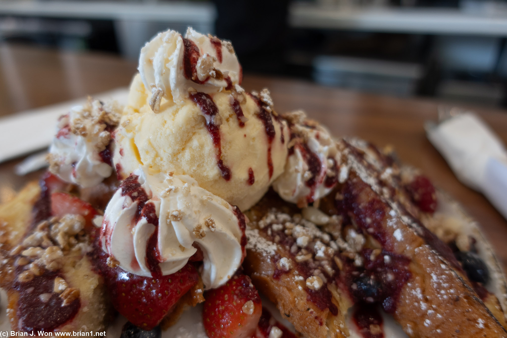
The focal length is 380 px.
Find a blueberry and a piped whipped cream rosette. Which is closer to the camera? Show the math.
Blueberry: at (474, 266), depth ≈ 14.8 cm
Piped whipped cream rosette: at (172, 227), depth ≈ 12.1 cm
Comparison: 12.1 < 14.8
Answer: piped whipped cream rosette
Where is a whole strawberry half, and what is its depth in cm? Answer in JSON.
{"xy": [142, 290], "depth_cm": 12.4}
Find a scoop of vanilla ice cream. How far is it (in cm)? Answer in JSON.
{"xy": [200, 145], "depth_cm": 13.1}
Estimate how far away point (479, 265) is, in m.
0.148
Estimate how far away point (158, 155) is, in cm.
13.2
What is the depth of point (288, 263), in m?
0.134
